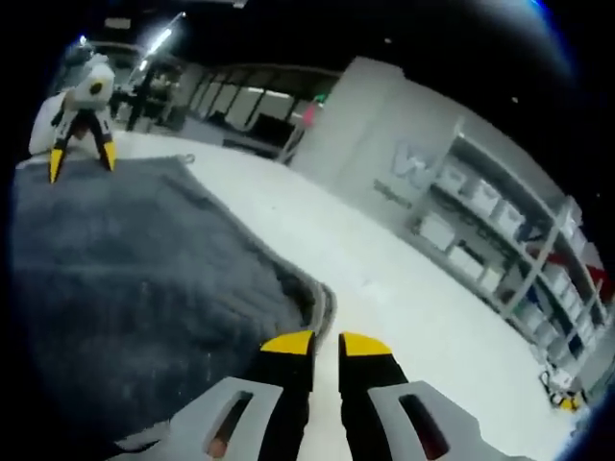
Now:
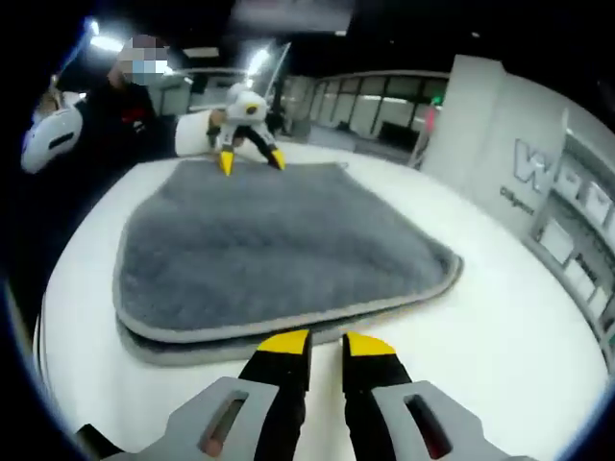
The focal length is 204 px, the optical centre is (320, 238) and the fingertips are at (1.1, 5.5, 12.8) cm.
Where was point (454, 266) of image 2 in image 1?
[319, 308]
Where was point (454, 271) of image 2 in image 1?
[320, 317]
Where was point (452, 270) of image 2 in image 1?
[316, 317]
